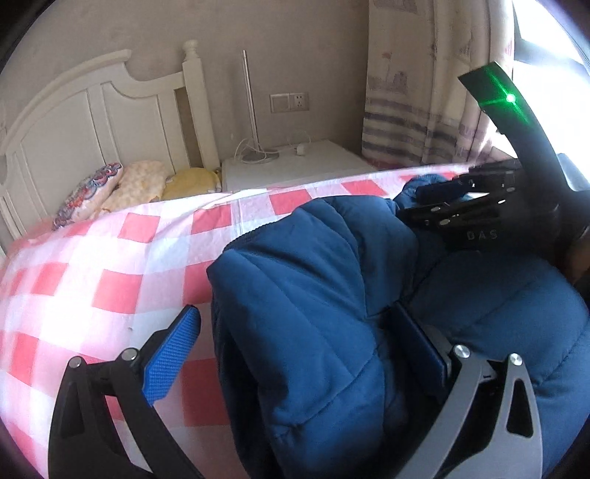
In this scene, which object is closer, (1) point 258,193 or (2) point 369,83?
(1) point 258,193

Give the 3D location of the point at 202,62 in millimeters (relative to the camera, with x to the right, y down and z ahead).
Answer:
(-371, -727, 651)

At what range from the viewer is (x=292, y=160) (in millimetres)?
829

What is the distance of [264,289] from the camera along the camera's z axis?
3.65 inches

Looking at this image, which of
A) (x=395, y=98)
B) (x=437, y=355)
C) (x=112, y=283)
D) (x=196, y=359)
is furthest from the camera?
(x=395, y=98)

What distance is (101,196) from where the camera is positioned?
0.549 metres

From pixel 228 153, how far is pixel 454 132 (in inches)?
34.85

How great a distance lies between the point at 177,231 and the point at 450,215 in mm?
288

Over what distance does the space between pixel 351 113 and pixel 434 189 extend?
100.9 cm

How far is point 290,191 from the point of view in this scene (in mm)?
323

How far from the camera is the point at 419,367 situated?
7.2cm

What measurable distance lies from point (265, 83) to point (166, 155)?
52.5cm

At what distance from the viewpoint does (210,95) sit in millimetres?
759

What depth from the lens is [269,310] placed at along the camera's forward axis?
3.43 inches

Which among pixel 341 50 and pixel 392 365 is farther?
pixel 341 50

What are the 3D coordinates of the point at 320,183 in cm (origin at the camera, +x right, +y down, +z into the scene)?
(3.9, -8.8, 33.5)

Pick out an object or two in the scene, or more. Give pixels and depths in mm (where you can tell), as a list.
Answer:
- white headboard [92, 111]
- dark blue padded jacket [317, 295]: 99 mm
- striped curtain [417, 103]: 619 mm

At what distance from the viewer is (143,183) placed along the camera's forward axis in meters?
0.666
